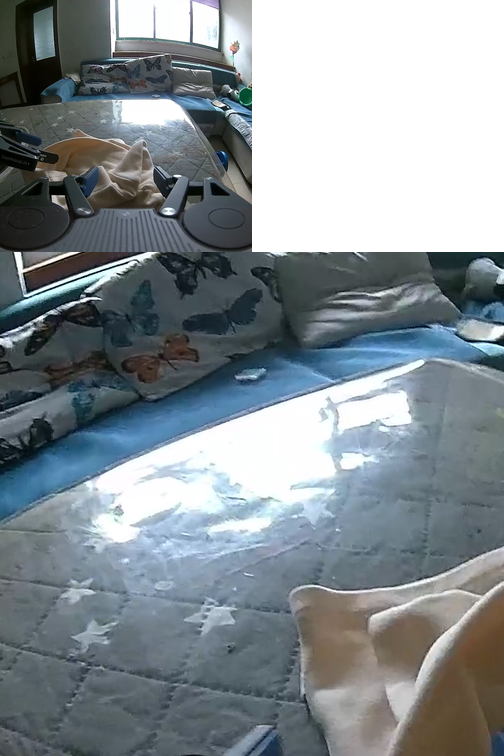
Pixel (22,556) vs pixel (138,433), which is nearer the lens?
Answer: Pixel (22,556)
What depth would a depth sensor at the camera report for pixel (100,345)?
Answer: ~156 cm
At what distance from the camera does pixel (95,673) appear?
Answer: ~28 cm
